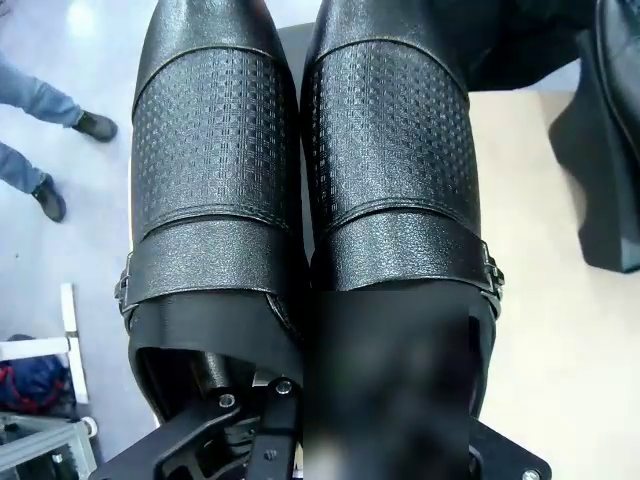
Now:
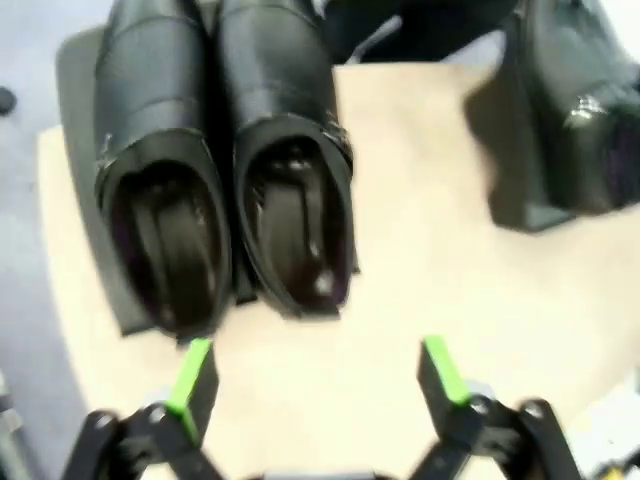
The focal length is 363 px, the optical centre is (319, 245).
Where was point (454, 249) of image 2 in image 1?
[542, 290]
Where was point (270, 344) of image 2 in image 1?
hidden
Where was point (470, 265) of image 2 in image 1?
[559, 307]
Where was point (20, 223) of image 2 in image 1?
[116, 246]
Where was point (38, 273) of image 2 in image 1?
hidden
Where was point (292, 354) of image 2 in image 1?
hidden
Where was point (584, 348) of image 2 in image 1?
out of view
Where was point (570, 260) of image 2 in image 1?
out of view
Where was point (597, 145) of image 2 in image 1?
out of view
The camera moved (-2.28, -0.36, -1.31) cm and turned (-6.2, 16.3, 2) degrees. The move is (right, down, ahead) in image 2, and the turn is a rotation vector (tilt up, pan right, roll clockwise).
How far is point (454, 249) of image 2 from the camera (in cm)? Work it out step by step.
Same point in image 1: (542, 290)
Lens distortion: too large to triangulate
Depth by eye ≈ 40.6 cm
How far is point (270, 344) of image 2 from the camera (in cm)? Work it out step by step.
Same point in image 1: hidden, so can't triangulate
Depth by eye ≈ 35.6 cm
